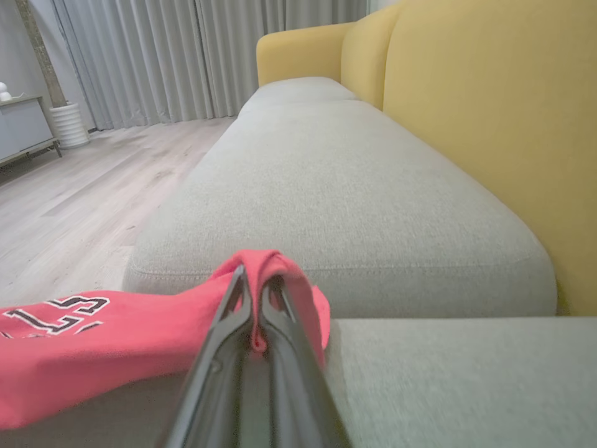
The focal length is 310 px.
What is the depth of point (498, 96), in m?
0.47
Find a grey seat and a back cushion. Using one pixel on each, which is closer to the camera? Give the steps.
Grey seat: pixel (318, 184), depth ≈ 47.8 cm
Back cushion: pixel (519, 75), depth ≈ 42.7 cm
Depths: 42.7 < 47.8
Answer: back cushion
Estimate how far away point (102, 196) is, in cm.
166.0
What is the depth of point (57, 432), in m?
0.17
